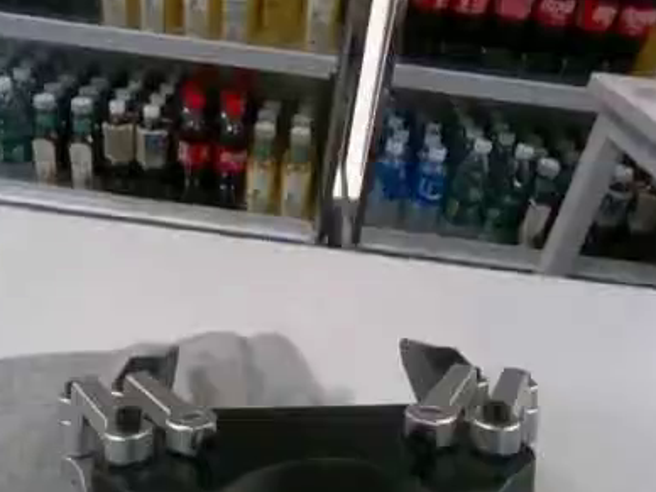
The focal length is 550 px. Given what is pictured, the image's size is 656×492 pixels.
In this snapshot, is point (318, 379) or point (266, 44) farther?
point (266, 44)

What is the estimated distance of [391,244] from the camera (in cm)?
109.6

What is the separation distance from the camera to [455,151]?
1095 millimetres

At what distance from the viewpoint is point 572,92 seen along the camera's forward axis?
0.987 m

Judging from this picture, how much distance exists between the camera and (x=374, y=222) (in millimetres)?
1115

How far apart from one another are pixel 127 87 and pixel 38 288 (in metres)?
0.962

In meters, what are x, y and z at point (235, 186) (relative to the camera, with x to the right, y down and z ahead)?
(-0.185, -0.118, 1.091)

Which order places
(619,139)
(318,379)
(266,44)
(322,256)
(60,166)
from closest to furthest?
(318,379), (322,256), (619,139), (266,44), (60,166)

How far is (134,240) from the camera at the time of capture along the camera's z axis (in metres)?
0.289

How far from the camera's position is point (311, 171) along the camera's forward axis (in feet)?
3.582

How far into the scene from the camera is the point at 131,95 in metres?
1.064

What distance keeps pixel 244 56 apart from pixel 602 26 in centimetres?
60.7

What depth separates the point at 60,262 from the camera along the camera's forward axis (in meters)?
0.263

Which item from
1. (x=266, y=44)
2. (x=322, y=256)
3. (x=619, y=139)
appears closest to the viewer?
(x=322, y=256)

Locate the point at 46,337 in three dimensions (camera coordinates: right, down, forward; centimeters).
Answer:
(-11.8, 3.8, 22.1)

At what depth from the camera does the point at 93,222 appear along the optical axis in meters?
0.297

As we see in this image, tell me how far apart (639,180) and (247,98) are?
78.4 cm

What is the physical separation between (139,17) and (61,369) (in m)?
0.884

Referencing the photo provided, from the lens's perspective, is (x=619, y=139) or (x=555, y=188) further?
(x=555, y=188)

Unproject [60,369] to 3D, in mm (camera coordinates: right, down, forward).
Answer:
(-106, 49, 209)

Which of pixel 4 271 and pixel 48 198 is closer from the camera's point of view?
pixel 4 271

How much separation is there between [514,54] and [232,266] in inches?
34.43

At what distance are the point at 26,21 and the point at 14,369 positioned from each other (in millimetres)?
910
